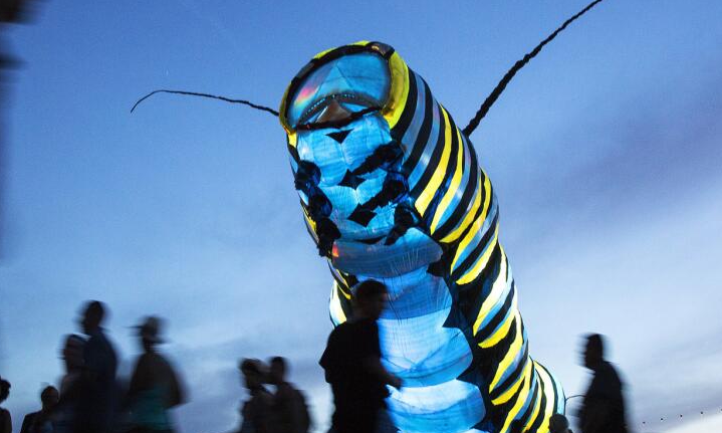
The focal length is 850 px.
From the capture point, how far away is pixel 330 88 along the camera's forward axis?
9328 mm

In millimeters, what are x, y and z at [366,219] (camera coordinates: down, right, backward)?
(33, 61, -9558)

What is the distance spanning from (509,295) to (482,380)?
1.39 m

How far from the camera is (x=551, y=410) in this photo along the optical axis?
15263 mm

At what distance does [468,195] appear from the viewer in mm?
10230

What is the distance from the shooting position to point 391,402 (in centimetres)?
1170

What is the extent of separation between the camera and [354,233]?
9718 mm

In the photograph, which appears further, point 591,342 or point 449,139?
point 449,139

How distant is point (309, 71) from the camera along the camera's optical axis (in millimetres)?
9663

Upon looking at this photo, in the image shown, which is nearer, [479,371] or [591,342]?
[591,342]

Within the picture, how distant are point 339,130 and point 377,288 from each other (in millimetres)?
4457

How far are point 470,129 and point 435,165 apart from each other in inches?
108

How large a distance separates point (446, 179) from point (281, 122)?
6.55ft

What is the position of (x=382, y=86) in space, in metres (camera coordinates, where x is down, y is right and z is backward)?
(-1.39, 0.23, -9.18)

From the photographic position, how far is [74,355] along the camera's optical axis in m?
6.31

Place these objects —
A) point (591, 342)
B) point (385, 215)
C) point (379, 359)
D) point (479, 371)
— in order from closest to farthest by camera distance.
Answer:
1. point (379, 359)
2. point (591, 342)
3. point (385, 215)
4. point (479, 371)

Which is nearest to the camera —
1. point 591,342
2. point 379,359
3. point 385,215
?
point 379,359

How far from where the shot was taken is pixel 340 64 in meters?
9.48

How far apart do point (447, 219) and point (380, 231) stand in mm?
833

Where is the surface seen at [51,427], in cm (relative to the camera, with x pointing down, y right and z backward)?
(179, -261, -732)

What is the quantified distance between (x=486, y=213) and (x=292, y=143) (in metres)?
2.81

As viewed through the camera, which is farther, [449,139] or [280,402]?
[449,139]

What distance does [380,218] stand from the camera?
954 centimetres
